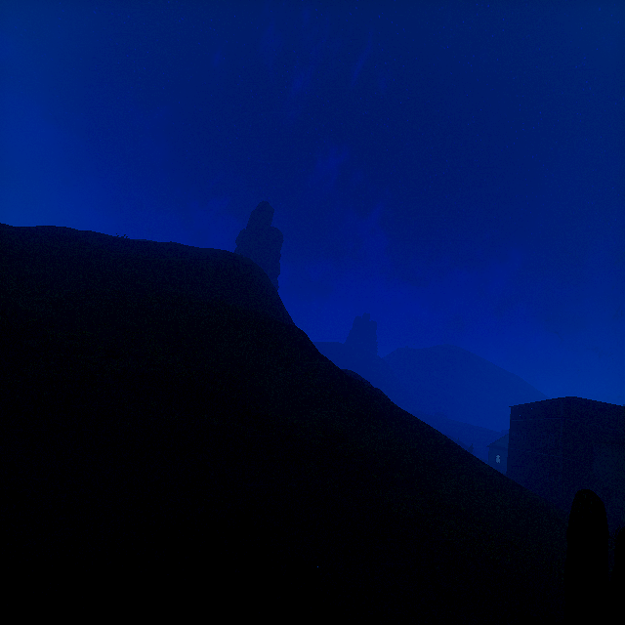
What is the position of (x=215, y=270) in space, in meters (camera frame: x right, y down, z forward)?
(-12.07, -5.15, 38.81)

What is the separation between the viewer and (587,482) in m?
31.4

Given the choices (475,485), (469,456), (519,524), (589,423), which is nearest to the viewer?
(519,524)

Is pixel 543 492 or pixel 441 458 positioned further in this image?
pixel 543 492

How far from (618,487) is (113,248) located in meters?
56.3

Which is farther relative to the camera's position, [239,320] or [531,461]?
[531,461]

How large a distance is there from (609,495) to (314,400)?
2798 cm

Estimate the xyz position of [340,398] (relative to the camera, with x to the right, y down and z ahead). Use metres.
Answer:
(2.34, 7.27, 26.30)

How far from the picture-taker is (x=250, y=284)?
4134 cm

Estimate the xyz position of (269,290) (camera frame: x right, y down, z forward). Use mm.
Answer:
(-6280, -3175, 45156)

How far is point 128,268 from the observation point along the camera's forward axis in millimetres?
30203

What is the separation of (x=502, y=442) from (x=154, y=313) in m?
84.4

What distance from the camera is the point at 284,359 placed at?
26.2m

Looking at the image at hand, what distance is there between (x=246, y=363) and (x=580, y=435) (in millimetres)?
35733

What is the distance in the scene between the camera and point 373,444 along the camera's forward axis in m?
21.0

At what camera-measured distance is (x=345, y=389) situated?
2783 centimetres

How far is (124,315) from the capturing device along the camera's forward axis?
20.3 meters

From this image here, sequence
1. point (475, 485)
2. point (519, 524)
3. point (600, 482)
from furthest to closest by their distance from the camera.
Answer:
point (600, 482), point (475, 485), point (519, 524)

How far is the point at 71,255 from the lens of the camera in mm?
28859

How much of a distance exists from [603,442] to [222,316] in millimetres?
36706

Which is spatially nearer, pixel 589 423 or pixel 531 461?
pixel 589 423

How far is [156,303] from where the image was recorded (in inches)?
950

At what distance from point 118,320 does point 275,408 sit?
1158cm
